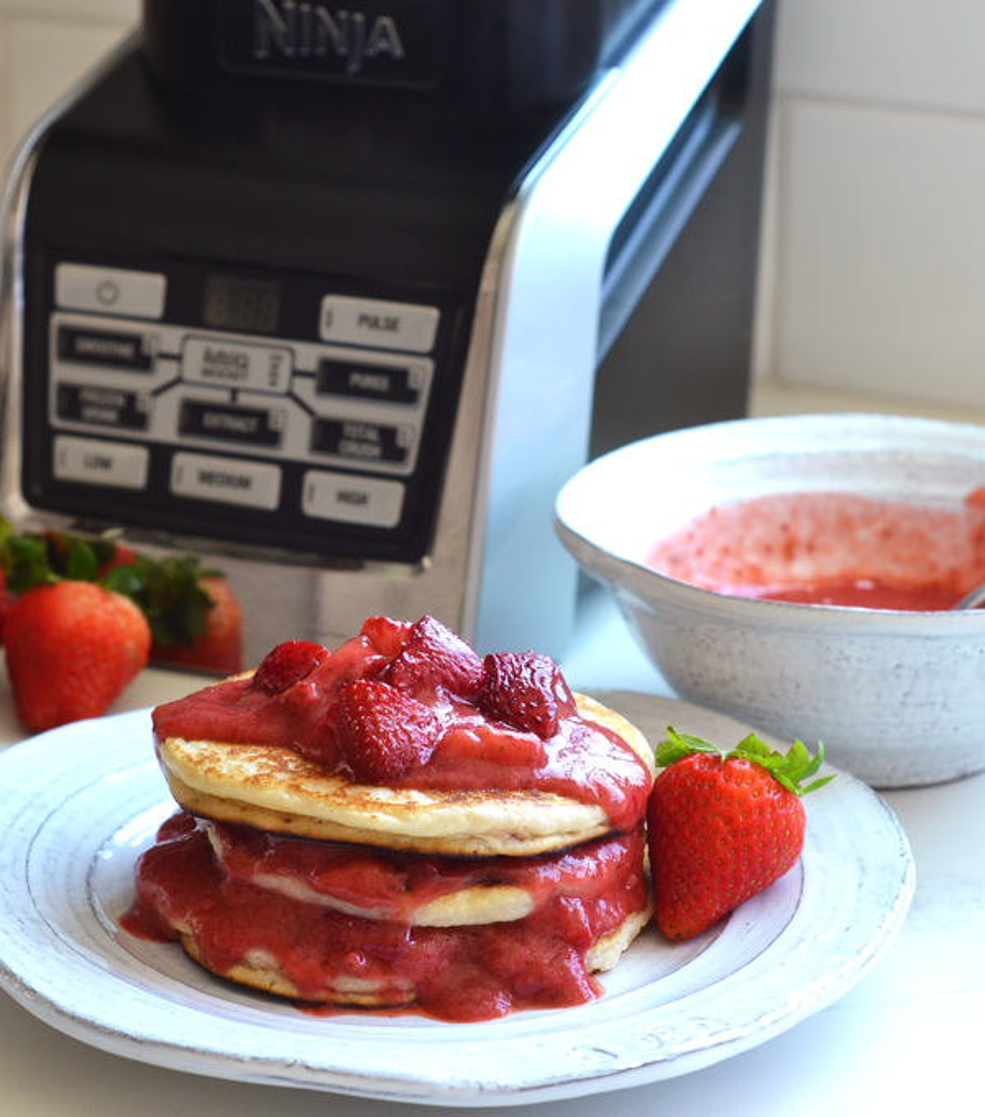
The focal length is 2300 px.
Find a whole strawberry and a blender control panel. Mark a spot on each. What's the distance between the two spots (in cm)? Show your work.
Whole strawberry: pixel (723, 827), depth: about 49.4 cm
Blender control panel: pixel (242, 406), depth: about 61.7 cm
Gap in the image plane: about 15.2 cm
Depth gap = 61.7 - 49.4 = 12.3 cm
Total distance = sqrt(gap in the image plane^2 + depth gap^2) = sqrt(15.2^2 + 12.3^2) = 19.6 cm
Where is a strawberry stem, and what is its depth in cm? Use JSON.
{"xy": [754, 753], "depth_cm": 51.2}
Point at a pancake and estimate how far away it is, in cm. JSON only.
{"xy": [380, 809], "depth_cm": 46.7}
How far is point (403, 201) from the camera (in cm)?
60.0
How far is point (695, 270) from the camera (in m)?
0.69
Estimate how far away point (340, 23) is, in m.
0.63
